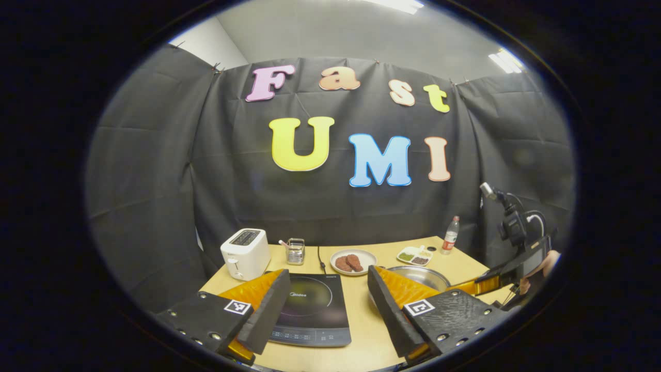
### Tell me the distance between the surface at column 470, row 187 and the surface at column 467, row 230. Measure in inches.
15.4

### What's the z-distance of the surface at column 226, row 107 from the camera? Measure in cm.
76.4

